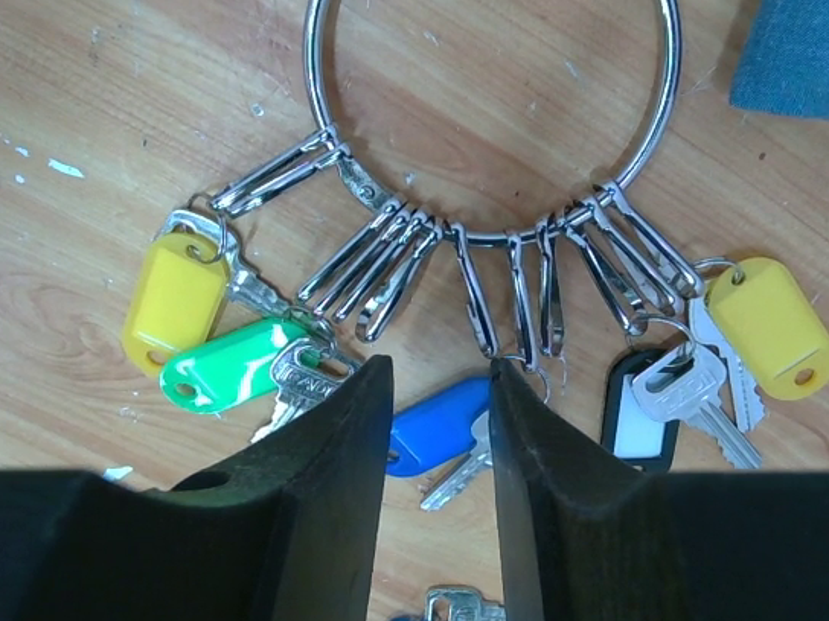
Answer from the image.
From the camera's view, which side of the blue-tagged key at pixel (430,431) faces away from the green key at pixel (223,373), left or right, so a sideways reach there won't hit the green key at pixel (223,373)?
right
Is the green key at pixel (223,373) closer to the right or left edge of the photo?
left
